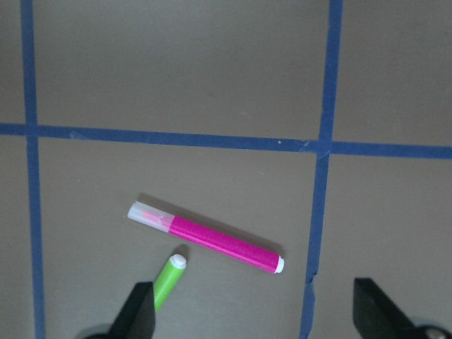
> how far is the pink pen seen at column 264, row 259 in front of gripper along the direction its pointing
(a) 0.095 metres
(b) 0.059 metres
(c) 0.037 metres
a
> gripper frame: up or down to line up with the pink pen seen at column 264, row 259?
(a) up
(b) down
b
